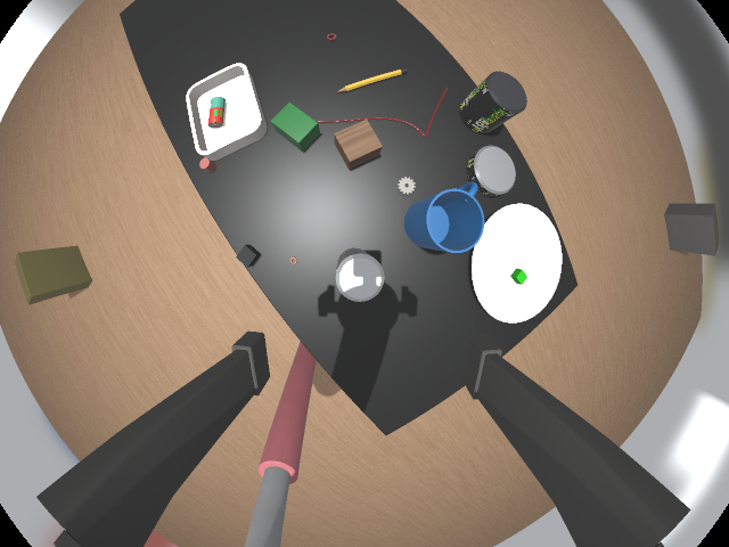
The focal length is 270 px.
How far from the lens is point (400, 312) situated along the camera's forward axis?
0.437m

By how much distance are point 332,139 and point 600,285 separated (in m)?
2.181

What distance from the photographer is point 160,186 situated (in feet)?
3.751

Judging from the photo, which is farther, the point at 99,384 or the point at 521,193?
the point at 99,384

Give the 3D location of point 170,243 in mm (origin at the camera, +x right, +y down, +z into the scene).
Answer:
(-1065, -166, 1197)

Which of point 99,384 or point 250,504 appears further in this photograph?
point 250,504

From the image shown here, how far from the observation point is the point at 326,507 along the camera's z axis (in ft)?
5.119

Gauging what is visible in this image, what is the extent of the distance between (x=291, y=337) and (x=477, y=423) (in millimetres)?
1370

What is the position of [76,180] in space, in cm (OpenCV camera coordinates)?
(-207.4, -66.9, 103.6)

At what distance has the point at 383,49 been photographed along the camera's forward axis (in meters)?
0.366

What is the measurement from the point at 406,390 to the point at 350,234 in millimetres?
298

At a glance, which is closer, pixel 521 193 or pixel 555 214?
pixel 521 193

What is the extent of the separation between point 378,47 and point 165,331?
1.678 meters

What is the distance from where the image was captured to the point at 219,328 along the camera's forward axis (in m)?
1.289

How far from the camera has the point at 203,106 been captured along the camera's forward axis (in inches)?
13.81

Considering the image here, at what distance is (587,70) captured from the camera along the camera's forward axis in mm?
1232

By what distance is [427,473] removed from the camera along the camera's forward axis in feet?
5.158

